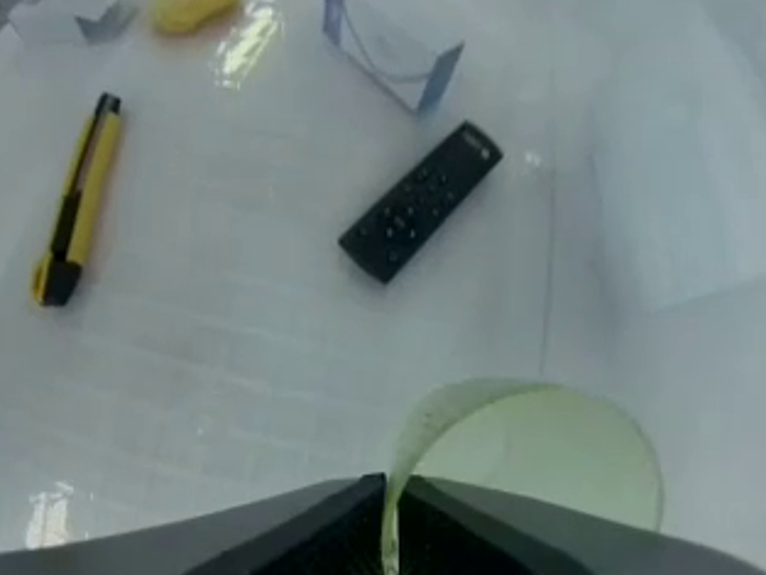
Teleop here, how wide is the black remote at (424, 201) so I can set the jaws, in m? Something like 0.05 m.
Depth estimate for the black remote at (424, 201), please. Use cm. Estimated at 26 cm.
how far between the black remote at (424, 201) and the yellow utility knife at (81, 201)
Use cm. Best guess: 25 cm.
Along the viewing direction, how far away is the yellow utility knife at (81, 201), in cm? Roughly 22 cm from the viewpoint.
